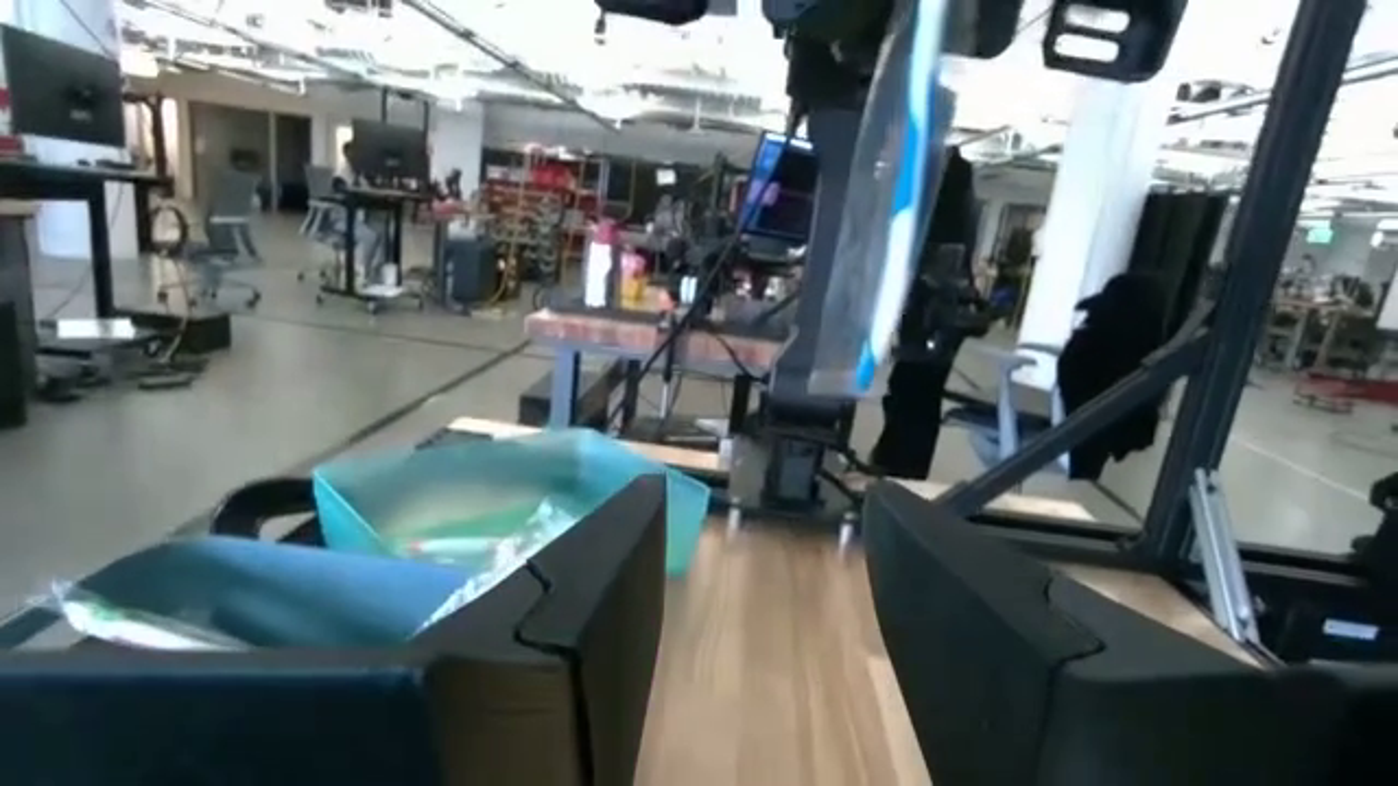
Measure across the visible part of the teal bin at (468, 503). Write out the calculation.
Real size ≈ 29.0 cm
Opposite edges: (315, 498), (706, 503)
Size in the image = √((706 - 315)² + (503 - 498)²) = 391 px
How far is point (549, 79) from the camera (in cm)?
514.4
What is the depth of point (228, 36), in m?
4.828
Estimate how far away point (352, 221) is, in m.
5.682
